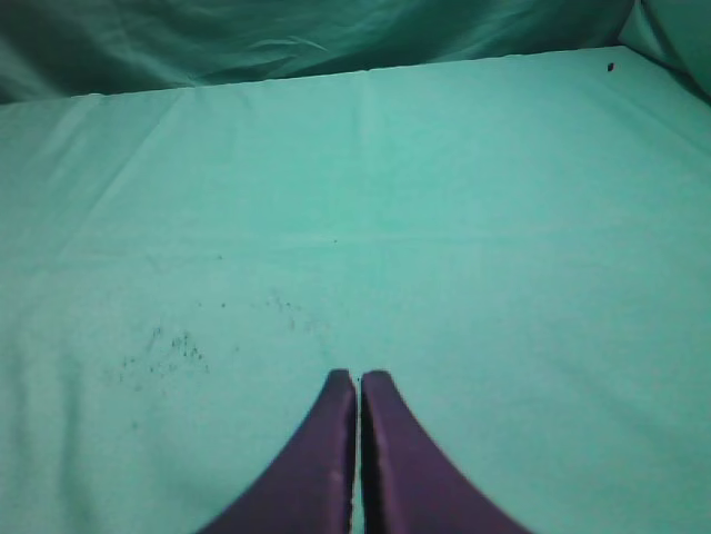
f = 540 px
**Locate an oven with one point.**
The camera can't see the oven from here.

**I'd like the distance from the camera to point 63,399. Measure in inches.**
~11.9 in

**the depth at the green table at pixel 444,223 in inches?**
~14.9 in

**Between point 534,35 and point 53,490, which is at greater depth?**
point 534,35

